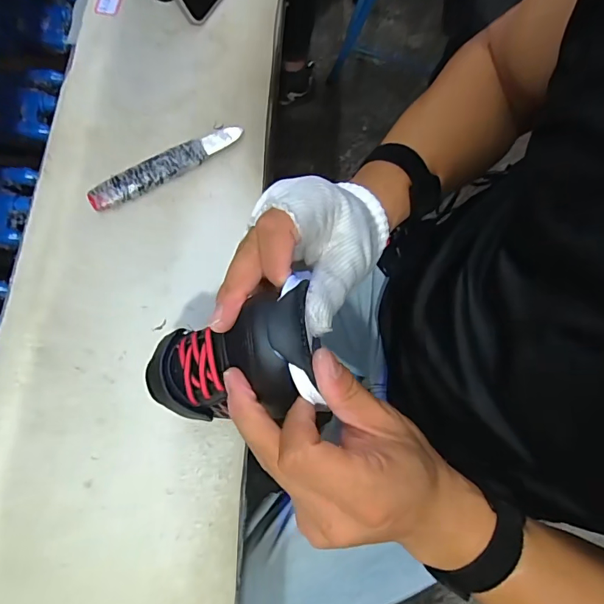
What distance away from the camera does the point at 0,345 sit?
396 millimetres

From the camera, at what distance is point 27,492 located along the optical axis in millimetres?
366

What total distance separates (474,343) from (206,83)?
0.395 m

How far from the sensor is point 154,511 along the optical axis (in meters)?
0.371

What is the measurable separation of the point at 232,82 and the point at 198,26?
7.4cm

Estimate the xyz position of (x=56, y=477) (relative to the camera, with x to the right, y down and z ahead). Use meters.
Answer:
(-0.205, 0.147, 0.371)

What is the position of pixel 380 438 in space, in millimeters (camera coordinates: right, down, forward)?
(43, 75, 243)

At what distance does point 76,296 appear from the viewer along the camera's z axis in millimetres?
417

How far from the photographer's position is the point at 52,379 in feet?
1.291

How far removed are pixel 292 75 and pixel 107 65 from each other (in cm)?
85.8

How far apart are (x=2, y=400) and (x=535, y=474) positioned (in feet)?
1.398

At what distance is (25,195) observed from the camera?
51.2cm

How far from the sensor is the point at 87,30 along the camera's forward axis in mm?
504

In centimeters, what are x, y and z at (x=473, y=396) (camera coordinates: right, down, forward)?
(13.4, 7.4, 34.7)

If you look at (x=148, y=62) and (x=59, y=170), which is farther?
(x=148, y=62)

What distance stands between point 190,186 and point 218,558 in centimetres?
34.5

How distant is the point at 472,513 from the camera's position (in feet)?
0.879

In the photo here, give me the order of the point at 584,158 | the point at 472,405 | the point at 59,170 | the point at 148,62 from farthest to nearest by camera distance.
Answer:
the point at 148,62
the point at 59,170
the point at 472,405
the point at 584,158

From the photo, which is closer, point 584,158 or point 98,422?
point 584,158

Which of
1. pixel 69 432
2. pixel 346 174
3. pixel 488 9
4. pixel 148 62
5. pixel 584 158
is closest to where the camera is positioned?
pixel 584 158

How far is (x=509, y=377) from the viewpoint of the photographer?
1.012 ft

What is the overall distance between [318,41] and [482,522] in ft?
4.997

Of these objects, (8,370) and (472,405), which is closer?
(472,405)
